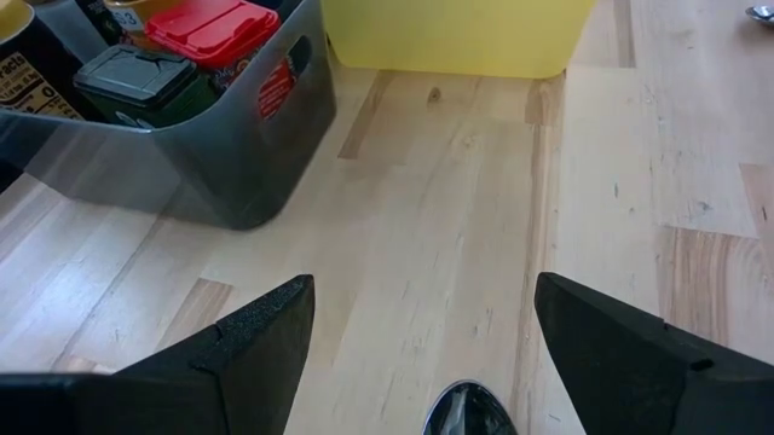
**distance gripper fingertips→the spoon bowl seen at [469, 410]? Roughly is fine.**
about 5 cm

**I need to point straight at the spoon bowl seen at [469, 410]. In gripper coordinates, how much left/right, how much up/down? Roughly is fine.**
2 cm right and 5 cm down

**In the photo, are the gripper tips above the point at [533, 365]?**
yes

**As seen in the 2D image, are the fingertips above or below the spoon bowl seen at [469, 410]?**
above

